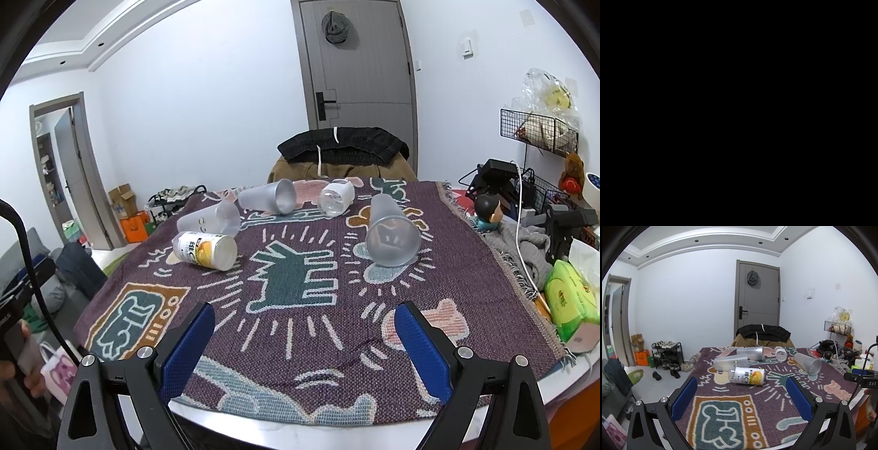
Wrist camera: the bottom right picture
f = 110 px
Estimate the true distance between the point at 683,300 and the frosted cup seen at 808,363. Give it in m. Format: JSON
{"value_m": 2.030}
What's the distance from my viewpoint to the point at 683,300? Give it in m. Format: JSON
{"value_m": 1.605}
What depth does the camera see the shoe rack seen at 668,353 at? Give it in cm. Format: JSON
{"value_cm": 163.9}
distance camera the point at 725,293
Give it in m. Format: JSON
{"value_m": 1.705}
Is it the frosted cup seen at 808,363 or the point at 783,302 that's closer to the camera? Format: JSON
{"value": "frosted cup seen at 808,363"}
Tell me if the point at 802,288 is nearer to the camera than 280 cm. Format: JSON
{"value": true}
